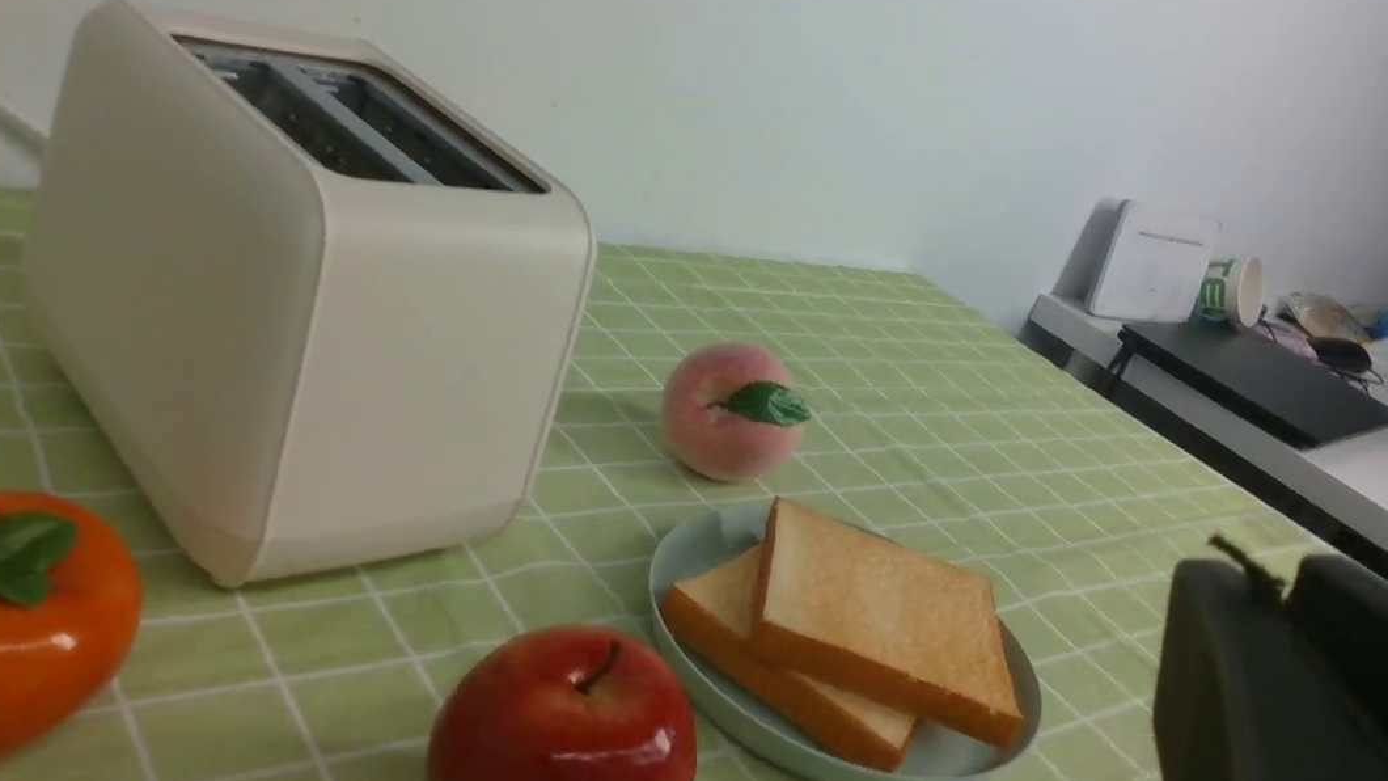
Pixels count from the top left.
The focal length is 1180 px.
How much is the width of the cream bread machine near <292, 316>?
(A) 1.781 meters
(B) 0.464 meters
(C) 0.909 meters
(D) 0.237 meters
(D) 0.237 meters
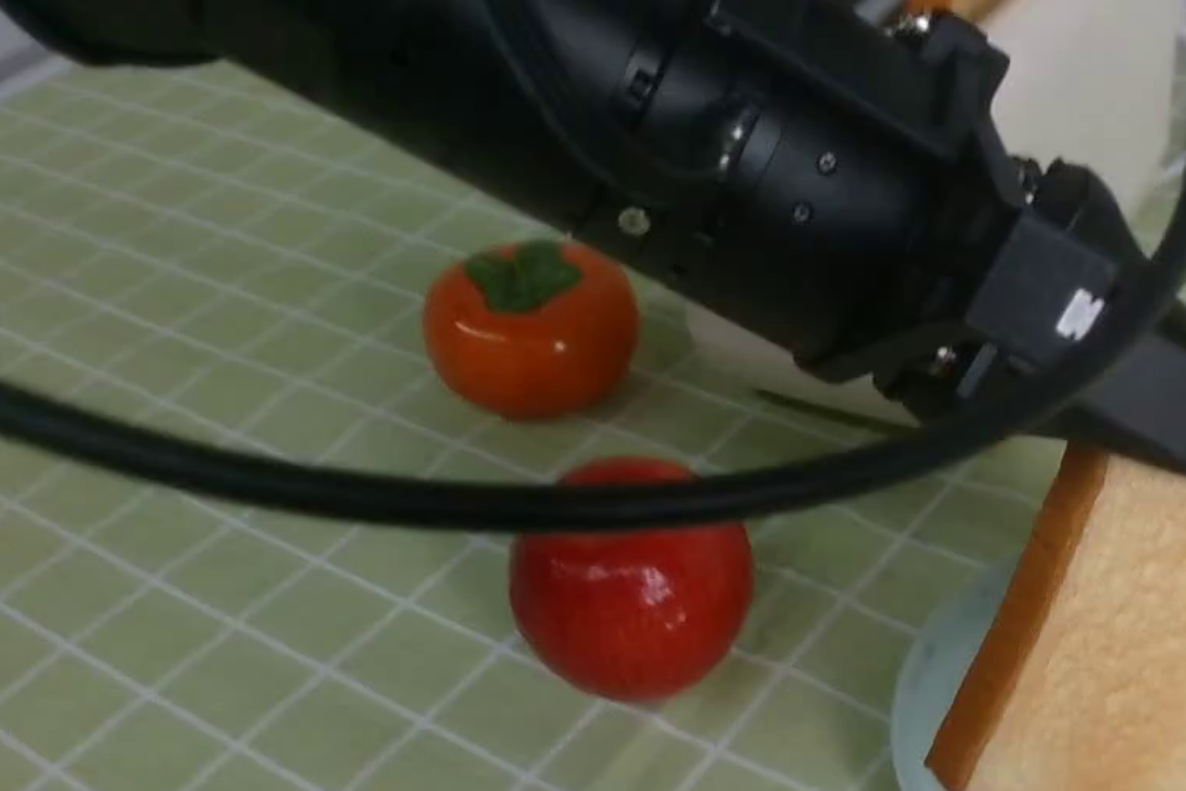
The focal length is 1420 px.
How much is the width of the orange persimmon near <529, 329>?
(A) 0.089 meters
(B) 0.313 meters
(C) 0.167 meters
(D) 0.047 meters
(A) 0.089 meters
